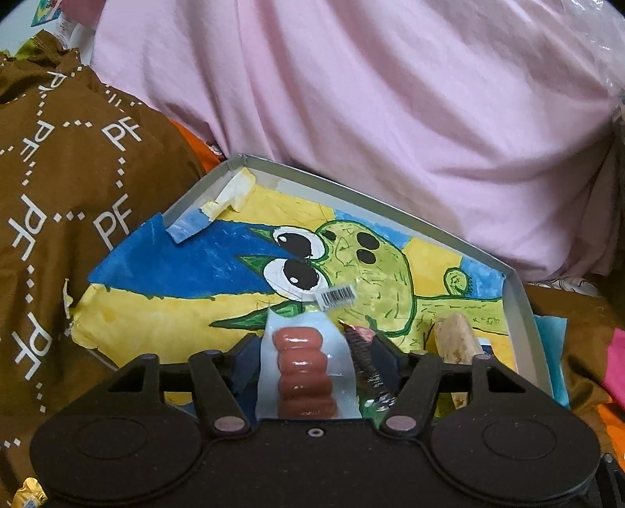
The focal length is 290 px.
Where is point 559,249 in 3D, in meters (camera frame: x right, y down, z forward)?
(0.350, -0.031, 0.311)

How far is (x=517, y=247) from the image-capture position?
0.989 feet

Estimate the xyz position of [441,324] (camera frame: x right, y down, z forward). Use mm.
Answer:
(97, 41, 207)

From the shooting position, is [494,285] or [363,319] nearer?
[363,319]

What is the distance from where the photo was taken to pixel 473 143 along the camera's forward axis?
0.27 meters

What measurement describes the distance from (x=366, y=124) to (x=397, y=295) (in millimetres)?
165

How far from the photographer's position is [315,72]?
0.777 ft

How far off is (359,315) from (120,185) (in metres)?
0.20

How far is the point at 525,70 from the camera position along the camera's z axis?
0.24 m

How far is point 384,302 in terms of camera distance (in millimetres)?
243

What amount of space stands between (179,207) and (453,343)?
233mm

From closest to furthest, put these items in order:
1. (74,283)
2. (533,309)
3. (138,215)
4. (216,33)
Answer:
(74,283)
(138,215)
(216,33)
(533,309)

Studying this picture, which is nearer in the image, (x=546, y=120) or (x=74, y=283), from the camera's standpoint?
(x=74, y=283)

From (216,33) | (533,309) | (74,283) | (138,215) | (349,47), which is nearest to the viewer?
(74,283)

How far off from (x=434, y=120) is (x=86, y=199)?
1.044 ft

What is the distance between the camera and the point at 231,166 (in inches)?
10.80

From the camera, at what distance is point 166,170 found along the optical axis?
0.20m

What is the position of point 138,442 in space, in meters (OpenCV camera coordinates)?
(-0.039, 0.038, 0.048)

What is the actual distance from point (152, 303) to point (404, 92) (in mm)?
302

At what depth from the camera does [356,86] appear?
0.25 m

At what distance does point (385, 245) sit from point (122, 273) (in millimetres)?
239

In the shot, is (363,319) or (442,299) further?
(442,299)

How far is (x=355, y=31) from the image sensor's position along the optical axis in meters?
0.23
